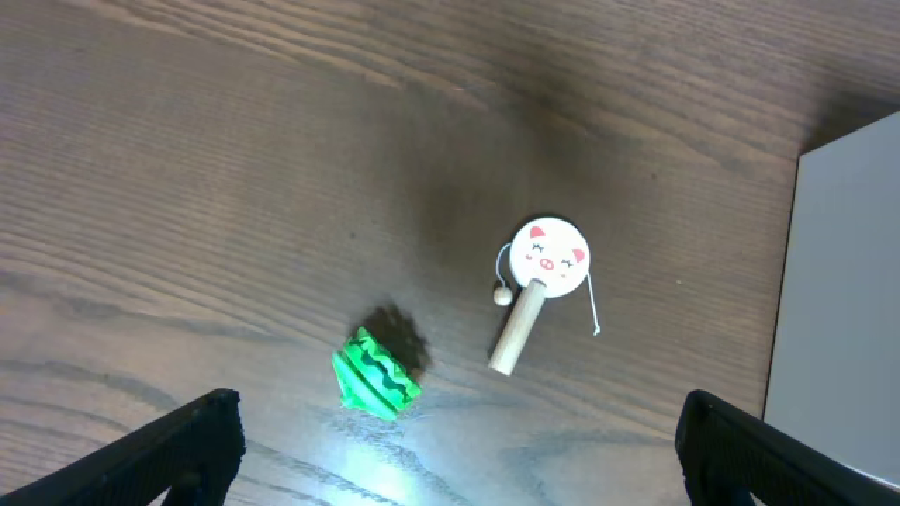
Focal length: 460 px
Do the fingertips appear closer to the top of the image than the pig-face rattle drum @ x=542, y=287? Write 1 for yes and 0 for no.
0
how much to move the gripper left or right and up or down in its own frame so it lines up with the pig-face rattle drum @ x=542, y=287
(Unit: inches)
right 2.2 inches; down 2.8 inches
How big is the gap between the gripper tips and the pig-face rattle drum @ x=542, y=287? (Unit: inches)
approximately 7.7 inches
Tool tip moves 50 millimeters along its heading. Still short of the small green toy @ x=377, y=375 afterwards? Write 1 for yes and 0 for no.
1
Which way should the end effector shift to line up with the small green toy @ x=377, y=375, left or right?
left
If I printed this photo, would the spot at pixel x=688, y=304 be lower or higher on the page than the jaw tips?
higher
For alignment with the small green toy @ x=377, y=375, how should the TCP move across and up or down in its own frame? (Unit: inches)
left 1.5 inches; down 3.5 inches
